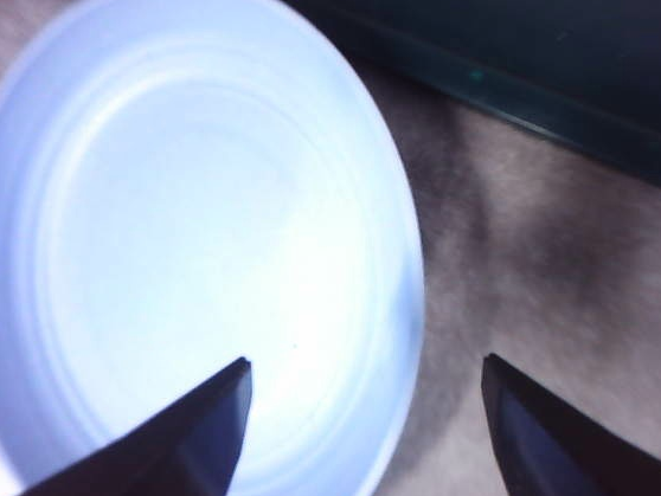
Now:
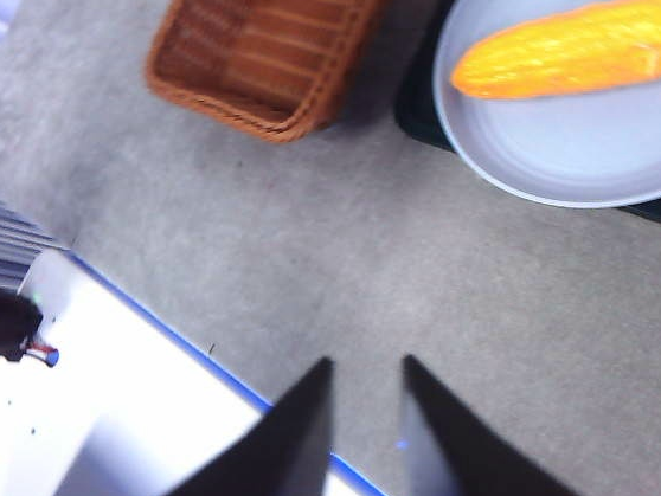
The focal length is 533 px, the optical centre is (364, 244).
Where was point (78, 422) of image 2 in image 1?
out of view
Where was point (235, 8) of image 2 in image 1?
out of view
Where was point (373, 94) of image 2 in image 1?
out of view
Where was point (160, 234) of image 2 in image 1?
out of view
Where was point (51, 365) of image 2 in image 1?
out of view
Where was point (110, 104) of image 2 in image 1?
out of view
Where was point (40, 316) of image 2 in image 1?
out of view
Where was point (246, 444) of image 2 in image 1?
on the gripper
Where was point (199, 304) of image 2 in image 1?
out of view
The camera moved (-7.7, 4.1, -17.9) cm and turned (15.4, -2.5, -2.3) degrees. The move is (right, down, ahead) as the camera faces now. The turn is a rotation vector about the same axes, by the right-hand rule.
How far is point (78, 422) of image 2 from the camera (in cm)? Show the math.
Match in image 1: out of view, so can't triangulate
Estimated depth ≈ 47.0 cm
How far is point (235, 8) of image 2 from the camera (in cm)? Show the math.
Match in image 1: out of view, so can't triangulate
Estimated depth ≈ 47.6 cm
